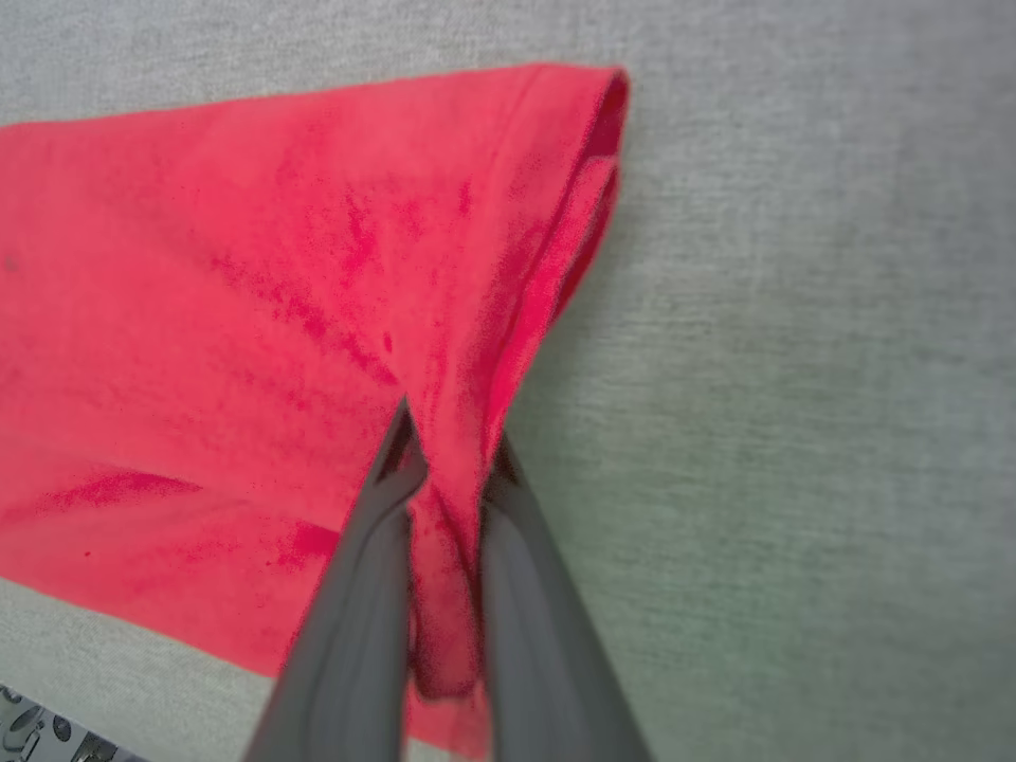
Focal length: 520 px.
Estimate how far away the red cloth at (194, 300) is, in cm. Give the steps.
Real size: about 14.8 cm
Endpoints: (194, 108), (194, 645)
Size in the image = 645 - 108 = 537 px
Distance from the camera = focal length * real size / size in the image = 520 * 14.8 / 537 = 14.3 cm
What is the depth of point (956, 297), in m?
0.090
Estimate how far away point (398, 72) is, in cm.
12.2
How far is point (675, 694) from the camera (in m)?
0.108
